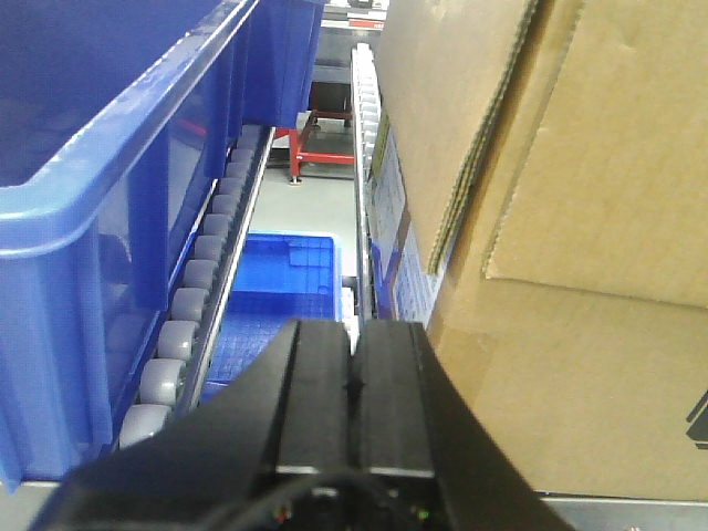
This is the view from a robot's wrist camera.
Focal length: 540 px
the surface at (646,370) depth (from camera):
240 mm
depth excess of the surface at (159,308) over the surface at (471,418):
272 mm
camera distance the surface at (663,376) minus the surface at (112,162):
62 mm
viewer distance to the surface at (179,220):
362 mm
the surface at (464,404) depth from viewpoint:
84 mm
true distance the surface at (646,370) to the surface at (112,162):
233 mm
